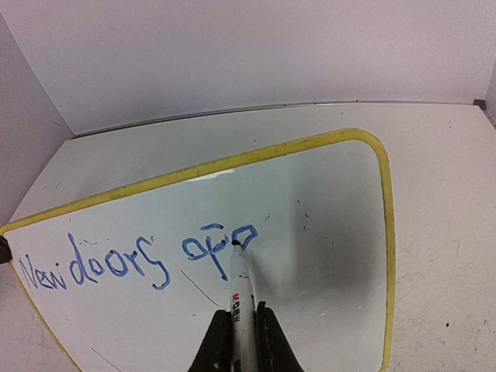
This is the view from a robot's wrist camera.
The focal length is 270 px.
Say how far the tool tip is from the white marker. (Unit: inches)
0.6
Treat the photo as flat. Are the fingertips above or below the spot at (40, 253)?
below
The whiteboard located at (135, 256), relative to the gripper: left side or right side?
left
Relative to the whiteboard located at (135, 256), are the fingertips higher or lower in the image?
lower
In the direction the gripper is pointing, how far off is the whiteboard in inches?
2.2
